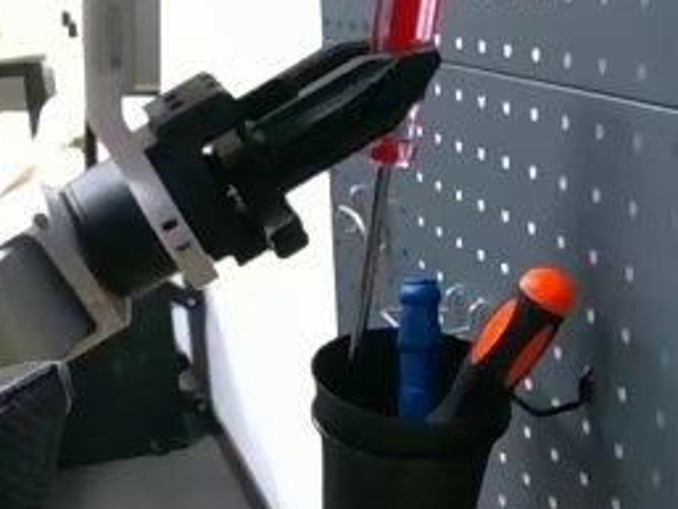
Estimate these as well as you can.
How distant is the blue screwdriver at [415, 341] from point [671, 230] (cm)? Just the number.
13.0

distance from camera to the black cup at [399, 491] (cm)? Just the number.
41.7

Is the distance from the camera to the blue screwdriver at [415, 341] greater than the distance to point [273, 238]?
Yes.

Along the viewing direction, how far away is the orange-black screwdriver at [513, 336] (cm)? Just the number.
41.1

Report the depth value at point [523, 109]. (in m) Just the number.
0.436

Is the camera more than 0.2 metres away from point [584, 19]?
Yes.

